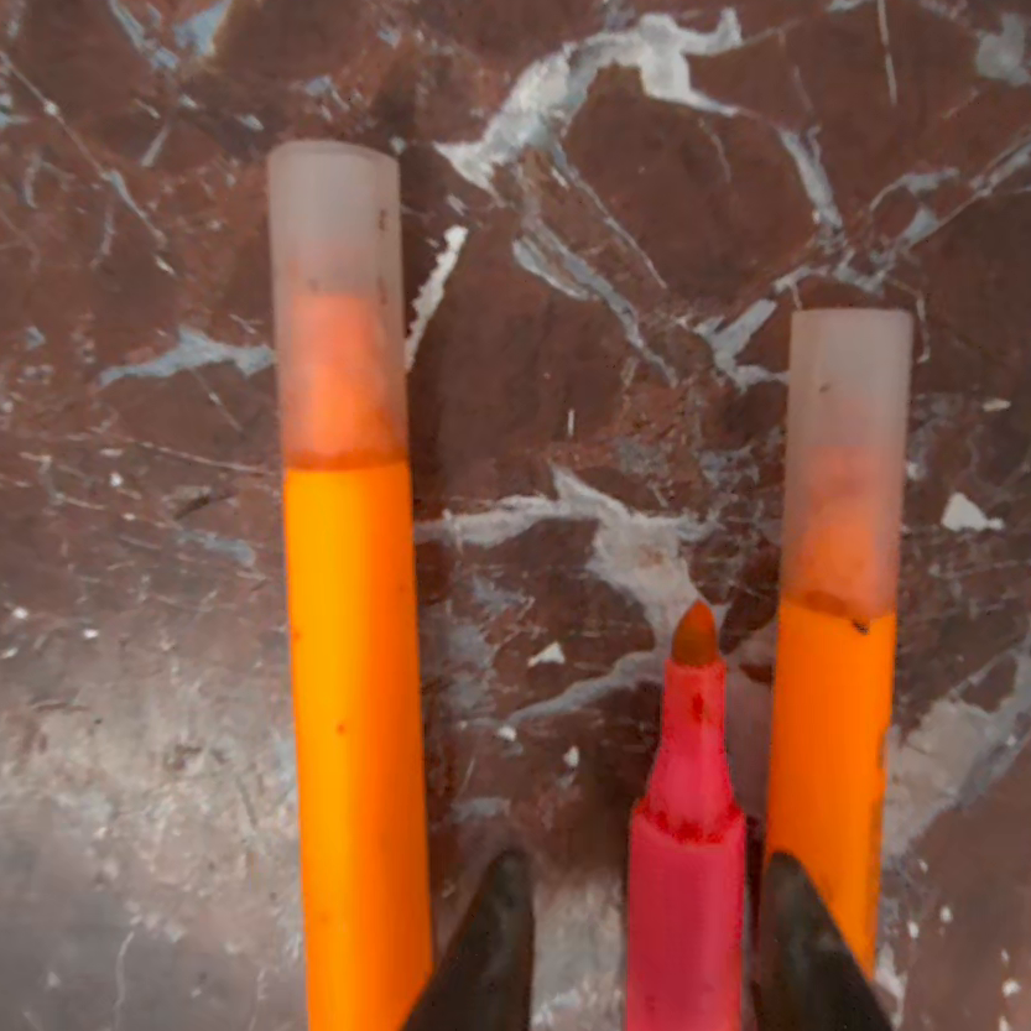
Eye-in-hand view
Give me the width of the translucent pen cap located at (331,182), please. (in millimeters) It measures about 14mm.
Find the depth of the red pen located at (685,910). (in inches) 4.1in from the camera.
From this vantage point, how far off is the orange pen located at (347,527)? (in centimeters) About 9.9cm.
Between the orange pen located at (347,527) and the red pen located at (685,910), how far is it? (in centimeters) About 6.1cm, straight-line.
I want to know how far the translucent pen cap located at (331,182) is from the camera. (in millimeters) The camera is 98mm from the translucent pen cap located at (331,182).
